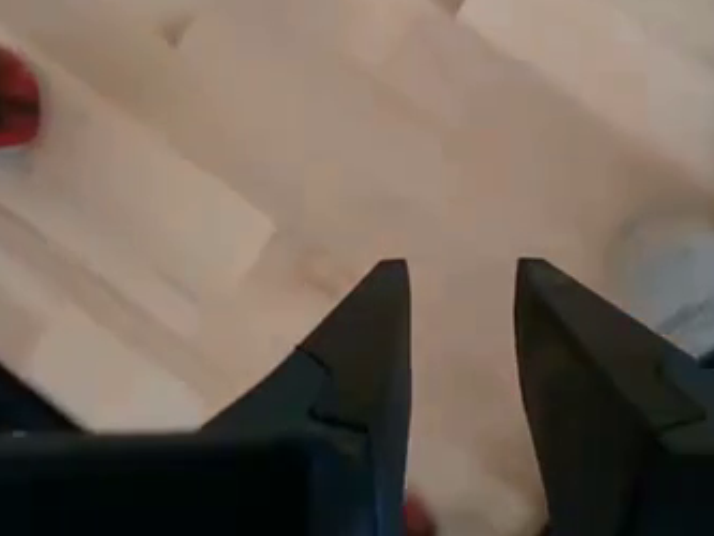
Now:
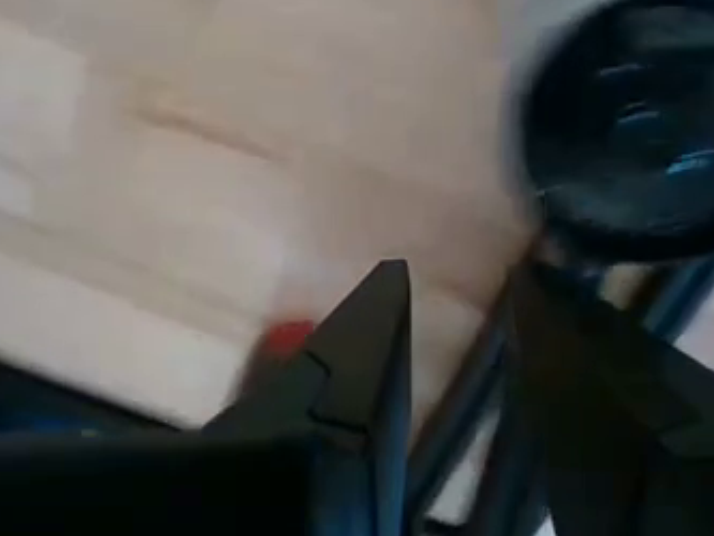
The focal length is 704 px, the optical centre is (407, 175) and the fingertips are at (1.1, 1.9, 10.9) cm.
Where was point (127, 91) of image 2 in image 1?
[296, 252]
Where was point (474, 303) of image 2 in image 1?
[527, 497]
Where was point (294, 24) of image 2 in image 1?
[446, 234]
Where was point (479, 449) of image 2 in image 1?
out of view
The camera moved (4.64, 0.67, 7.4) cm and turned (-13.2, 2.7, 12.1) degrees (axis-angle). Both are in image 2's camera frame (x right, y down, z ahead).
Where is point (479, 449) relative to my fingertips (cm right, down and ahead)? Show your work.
In image 1: out of view, so can't triangulate
Depth ≈ 33.8 cm
Right of the camera = (x − centre x) × depth ÷ focal length = (479 − 407) × 33.8 ÷ 704 = 3.5 cm
Down from the camera = (y − centre y) × depth ÷ focal length = (449 − 175) × 33.8 ÷ 704 = 13.2 cm
From the fingertips = (right, down, depth) − fingertips = (3.5, 13.2, 33.8) − (1.1, 1.9, 10.9) = (2.4, 11.3, 22.9) cm
Between the fingers? no
